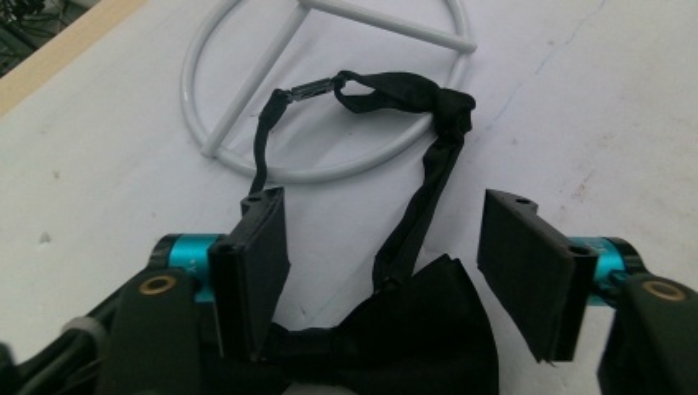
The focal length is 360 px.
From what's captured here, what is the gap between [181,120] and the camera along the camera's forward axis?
6.79 inches

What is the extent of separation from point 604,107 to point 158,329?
15.8 cm

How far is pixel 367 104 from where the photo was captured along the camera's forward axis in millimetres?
146

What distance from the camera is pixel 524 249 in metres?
0.077

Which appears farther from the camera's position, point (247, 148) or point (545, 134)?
point (247, 148)

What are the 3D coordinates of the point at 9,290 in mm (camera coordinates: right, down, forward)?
(-149, 41, 156)

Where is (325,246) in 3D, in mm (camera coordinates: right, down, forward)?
(-9, 18, 135)

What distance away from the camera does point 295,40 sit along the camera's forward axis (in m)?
0.178

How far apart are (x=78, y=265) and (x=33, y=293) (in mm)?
22

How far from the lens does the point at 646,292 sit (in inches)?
2.34

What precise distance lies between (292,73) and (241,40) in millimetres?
40

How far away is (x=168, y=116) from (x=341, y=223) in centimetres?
10.6

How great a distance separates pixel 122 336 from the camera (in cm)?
5.4

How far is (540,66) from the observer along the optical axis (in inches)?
5.70

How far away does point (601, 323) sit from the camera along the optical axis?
0.108 metres

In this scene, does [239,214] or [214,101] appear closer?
[239,214]

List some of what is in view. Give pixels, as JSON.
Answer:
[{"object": "black bow tie", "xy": [420, 338]}]
